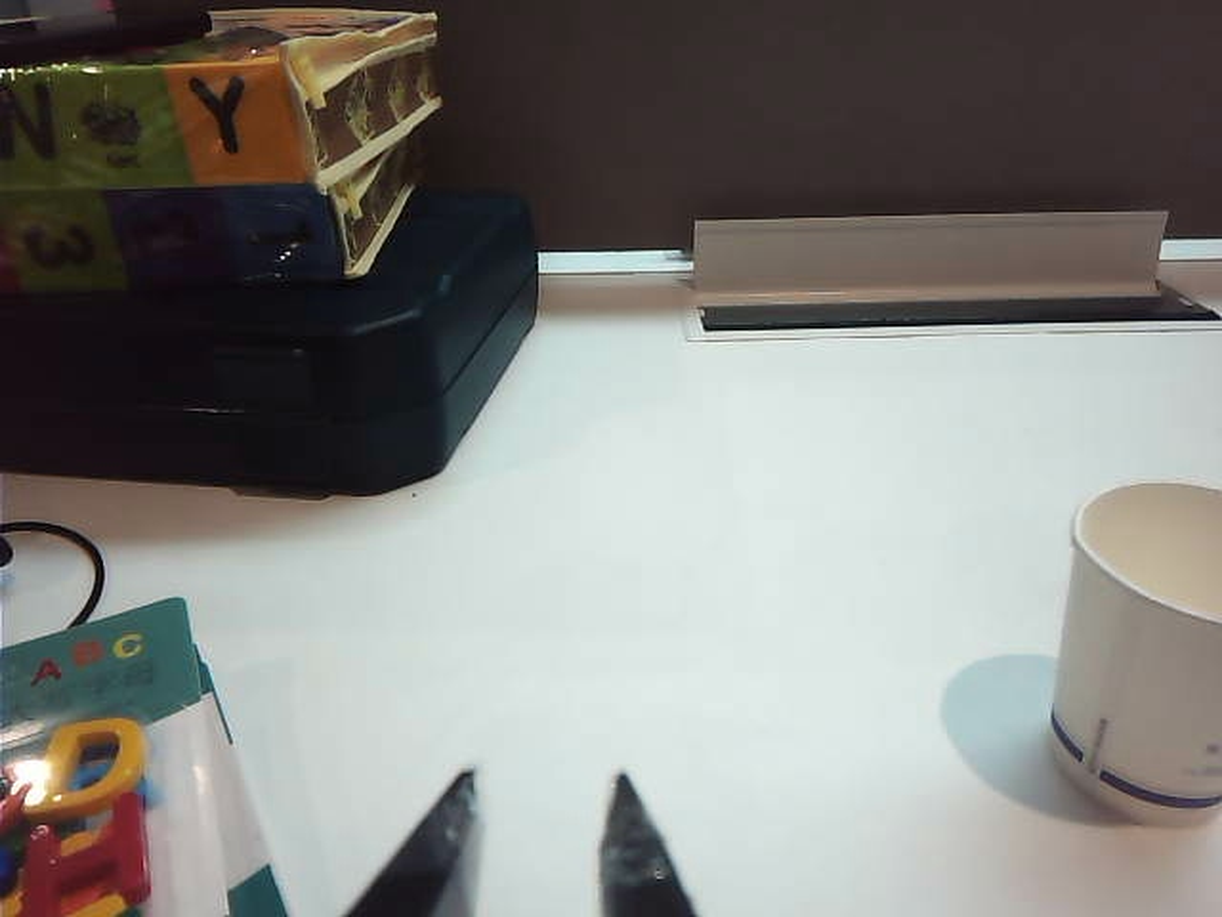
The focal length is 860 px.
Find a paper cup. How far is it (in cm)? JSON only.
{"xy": [1138, 669], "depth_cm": 23.8}
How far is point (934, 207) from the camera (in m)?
0.705
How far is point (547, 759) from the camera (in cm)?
29.0
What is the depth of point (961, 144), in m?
0.679
